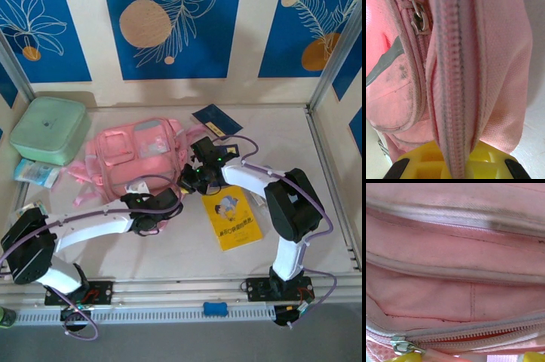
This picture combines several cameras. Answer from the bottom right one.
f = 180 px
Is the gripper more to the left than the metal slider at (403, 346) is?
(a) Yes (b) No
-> b
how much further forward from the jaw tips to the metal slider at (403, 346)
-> 0.8 cm
